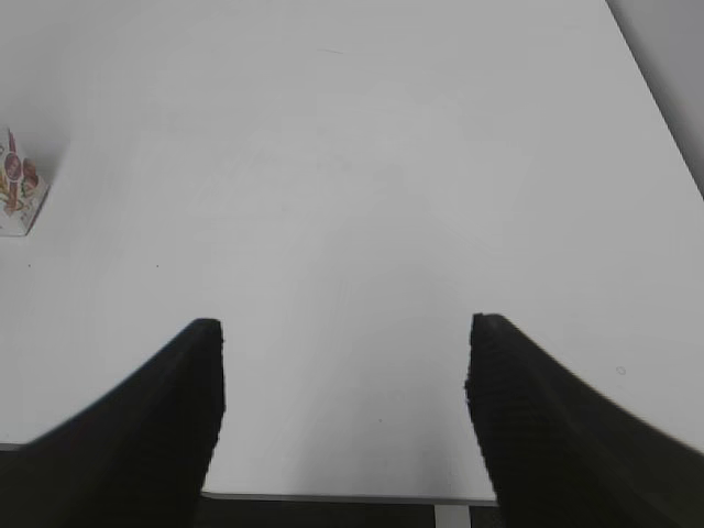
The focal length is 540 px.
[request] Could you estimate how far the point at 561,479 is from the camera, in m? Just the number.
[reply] 0.08
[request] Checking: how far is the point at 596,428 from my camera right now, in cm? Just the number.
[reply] 8
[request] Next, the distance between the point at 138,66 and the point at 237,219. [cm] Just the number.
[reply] 23
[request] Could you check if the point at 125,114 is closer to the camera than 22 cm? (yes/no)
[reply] No
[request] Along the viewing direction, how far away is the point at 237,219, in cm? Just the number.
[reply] 43
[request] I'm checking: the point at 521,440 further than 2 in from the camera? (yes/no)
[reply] Yes
